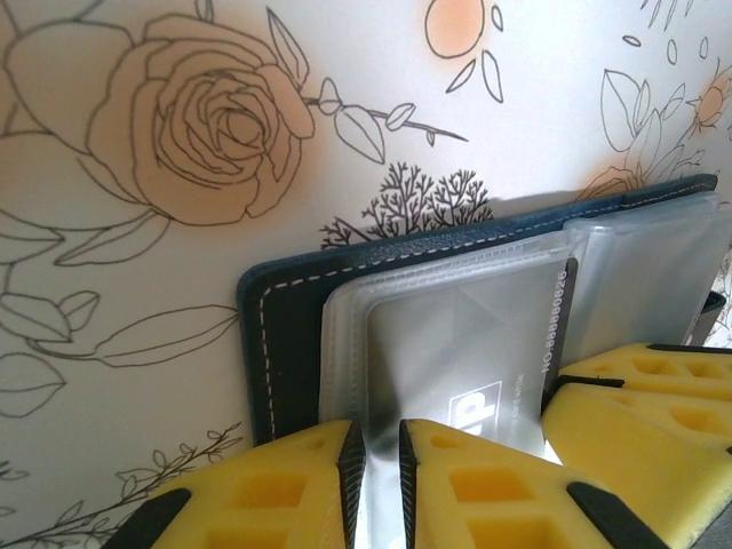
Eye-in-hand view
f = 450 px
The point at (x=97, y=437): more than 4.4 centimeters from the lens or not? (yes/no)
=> Yes
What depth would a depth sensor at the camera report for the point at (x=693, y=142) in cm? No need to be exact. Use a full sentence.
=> The z-distance from the camera to the point at (x=693, y=142) is 13 centimeters.
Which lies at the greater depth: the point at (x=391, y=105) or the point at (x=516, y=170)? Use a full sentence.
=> Given the point at (x=391, y=105) and the point at (x=516, y=170), the farther one from the lens is the point at (x=516, y=170).
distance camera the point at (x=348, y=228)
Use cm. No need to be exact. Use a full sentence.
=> The estimated depth of the point at (x=348, y=228) from the camera is 8 centimeters.
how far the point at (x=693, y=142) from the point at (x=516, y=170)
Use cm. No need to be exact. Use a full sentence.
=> The straight-line distance between the point at (x=693, y=142) and the point at (x=516, y=170) is 8 centimeters.
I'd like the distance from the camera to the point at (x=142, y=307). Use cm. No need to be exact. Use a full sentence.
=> The z-distance from the camera to the point at (x=142, y=307) is 6 centimeters.
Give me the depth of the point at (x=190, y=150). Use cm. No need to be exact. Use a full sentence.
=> The estimated depth of the point at (x=190, y=150) from the camera is 6 centimeters.
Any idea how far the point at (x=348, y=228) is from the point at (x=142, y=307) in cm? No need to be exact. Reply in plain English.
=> Straight-line distance, the point at (x=348, y=228) to the point at (x=142, y=307): 3 centimeters.
